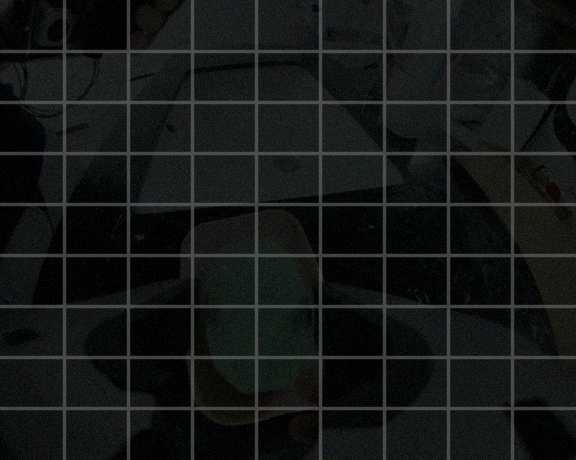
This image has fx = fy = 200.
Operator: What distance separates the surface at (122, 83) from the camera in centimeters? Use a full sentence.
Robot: From where the picture was taken, the surface at (122, 83) is about 108.3 centimeters away.
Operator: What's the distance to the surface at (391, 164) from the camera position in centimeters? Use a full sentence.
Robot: The camera is separated from the surface at (391, 164) by 23.2 centimeters.
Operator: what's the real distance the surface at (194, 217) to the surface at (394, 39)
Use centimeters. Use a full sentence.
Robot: The segment joining the surface at (194, 217) and the surface at (394, 39) has a length of 29.1 centimeters.
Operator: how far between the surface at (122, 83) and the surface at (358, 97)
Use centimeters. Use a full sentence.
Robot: Between the surface at (122, 83) and the surface at (358, 97), the distance is 211.2 centimeters.
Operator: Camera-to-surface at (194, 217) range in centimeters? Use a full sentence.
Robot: The estimated depth of the surface at (194, 217) from the camera is 15.2 centimeters.
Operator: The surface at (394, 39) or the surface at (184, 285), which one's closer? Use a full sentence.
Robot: When the surface at (184, 285) and the surface at (394, 39) are compared by distance to the camera, the closer is the surface at (184, 285).
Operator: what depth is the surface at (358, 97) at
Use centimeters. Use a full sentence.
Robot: The camera depth at the surface at (358, 97) is 29.6 centimeters.
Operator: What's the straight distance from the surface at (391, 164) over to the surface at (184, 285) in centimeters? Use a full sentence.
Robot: Taking depth into account, the surface at (391, 164) and the surface at (184, 285) are 25.6 centimeters apart.
